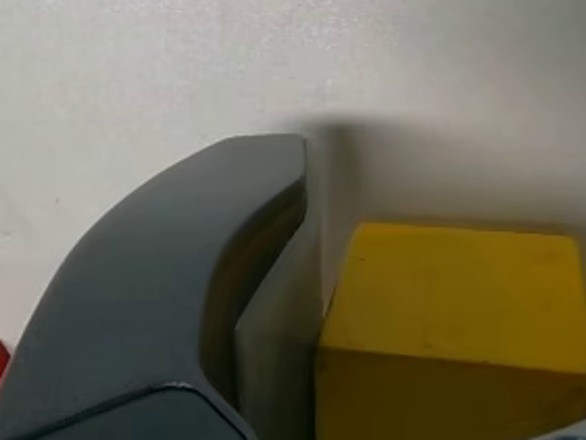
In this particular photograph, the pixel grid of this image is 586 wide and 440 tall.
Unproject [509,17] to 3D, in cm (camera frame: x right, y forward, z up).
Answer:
(3.7, 13.9, 3.4)

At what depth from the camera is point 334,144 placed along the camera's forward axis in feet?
0.509

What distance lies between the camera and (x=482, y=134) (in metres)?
0.148

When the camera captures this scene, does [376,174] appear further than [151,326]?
Yes

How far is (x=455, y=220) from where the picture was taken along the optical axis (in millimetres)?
156

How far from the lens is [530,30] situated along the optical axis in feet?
0.456

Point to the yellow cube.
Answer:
(455, 299)

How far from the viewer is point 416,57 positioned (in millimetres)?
145

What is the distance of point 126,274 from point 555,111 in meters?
0.087

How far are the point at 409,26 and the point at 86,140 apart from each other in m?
0.069

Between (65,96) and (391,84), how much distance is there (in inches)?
2.55

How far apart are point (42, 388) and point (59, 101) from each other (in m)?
0.097

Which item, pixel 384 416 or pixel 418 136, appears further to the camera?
pixel 418 136

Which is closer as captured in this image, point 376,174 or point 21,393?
point 21,393

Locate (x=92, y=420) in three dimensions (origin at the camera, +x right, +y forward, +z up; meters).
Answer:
(-0.018, 0.074, -0.018)

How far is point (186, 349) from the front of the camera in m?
0.080

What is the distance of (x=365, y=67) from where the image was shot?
0.148 metres

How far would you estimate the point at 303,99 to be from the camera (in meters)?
0.153
